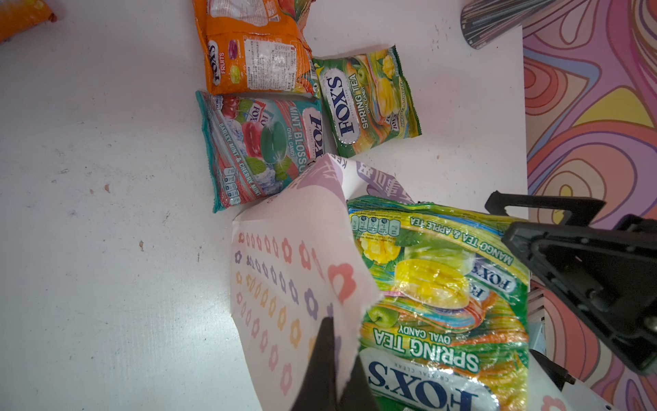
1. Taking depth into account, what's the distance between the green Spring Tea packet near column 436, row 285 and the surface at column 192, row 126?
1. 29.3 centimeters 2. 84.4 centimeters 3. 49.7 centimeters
1. 29.3 centimeters
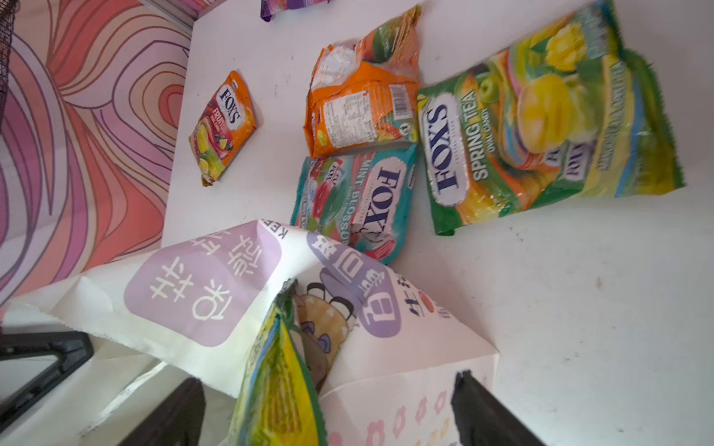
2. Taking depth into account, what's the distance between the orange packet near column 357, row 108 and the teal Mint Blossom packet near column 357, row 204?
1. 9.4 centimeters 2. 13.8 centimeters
1. 9.4 centimeters
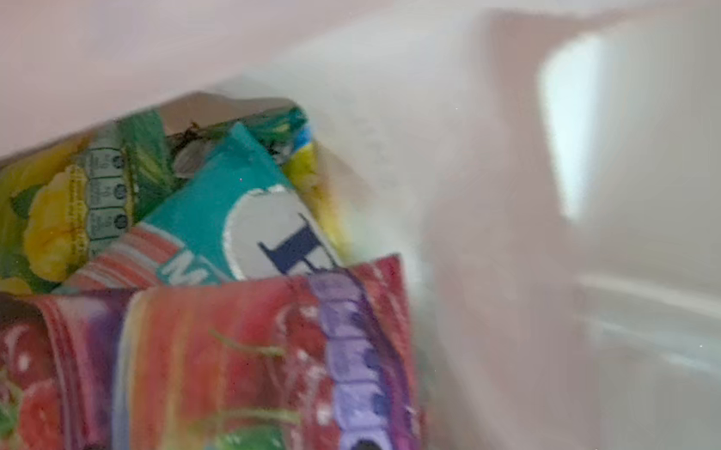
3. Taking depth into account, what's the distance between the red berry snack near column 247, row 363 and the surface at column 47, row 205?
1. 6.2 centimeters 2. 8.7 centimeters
2. 8.7 centimeters
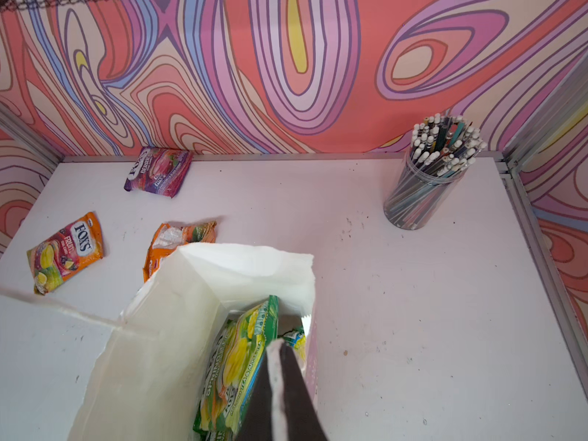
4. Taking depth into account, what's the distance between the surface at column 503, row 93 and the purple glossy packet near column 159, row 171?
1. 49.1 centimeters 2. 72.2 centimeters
2. 72.2 centimeters
